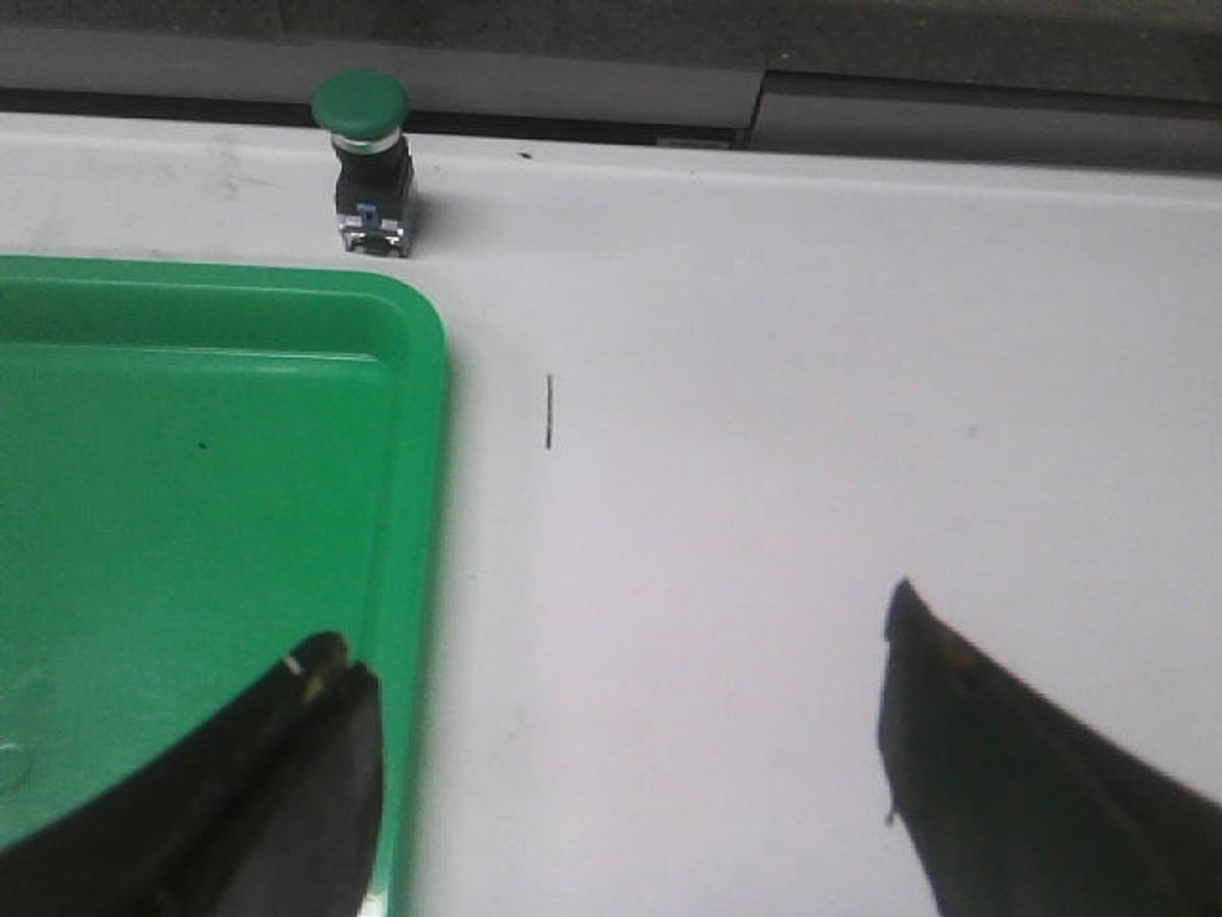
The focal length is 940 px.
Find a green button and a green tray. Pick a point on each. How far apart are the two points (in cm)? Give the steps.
Green button: at (358, 104), depth ≈ 38.0 cm
Green tray: at (218, 430), depth ≈ 37.7 cm
Difference across the image ≈ 14.2 cm
Depth difference = 38.0 - 37.7 = 0.3 cm
Distance = √(difference across the image² + depth difference²) = √(14.2² + 0.3²) = 14.2 cm
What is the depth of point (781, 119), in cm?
49.2
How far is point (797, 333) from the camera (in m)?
0.44
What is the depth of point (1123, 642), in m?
0.37
